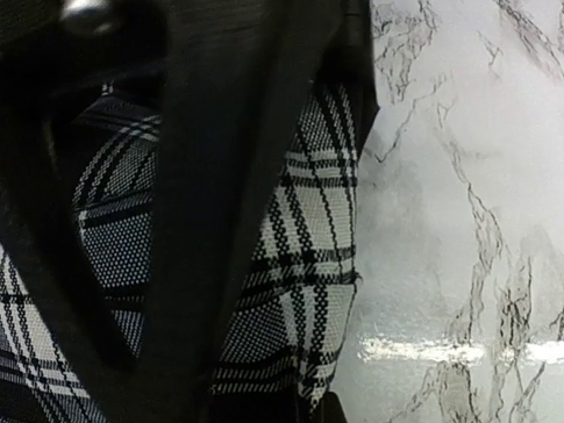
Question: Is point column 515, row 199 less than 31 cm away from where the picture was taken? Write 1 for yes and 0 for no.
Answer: 1

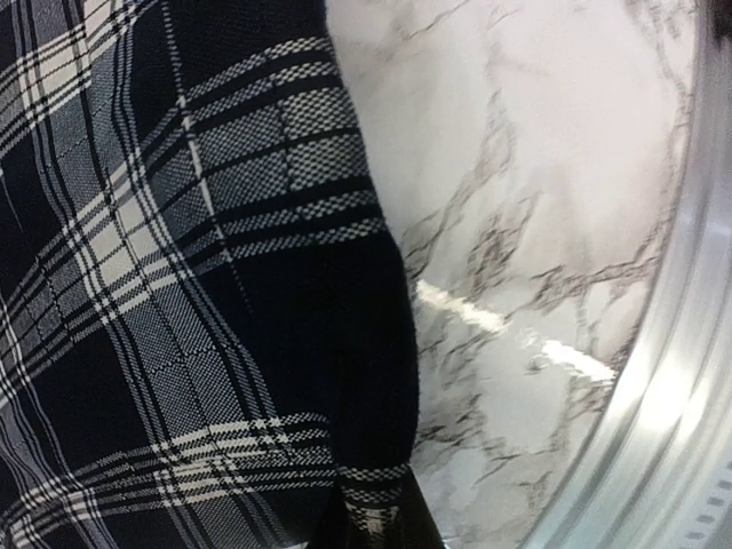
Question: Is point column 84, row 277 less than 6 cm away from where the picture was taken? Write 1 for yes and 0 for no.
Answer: 0

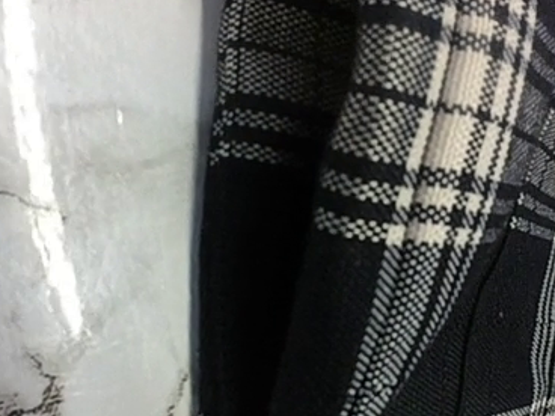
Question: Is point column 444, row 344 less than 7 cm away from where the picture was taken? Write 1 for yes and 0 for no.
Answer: 0

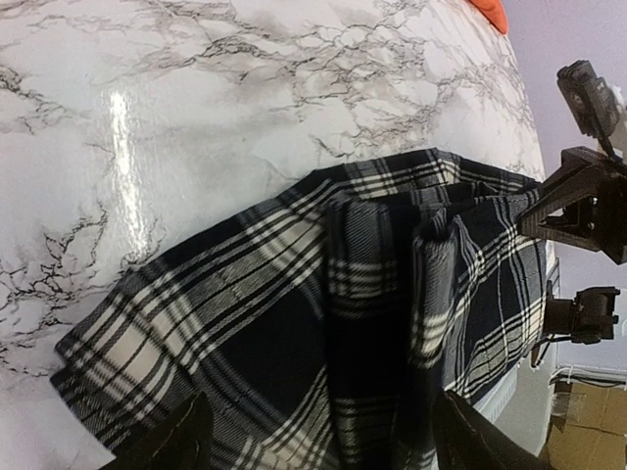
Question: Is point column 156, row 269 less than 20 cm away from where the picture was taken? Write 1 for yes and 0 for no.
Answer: 1

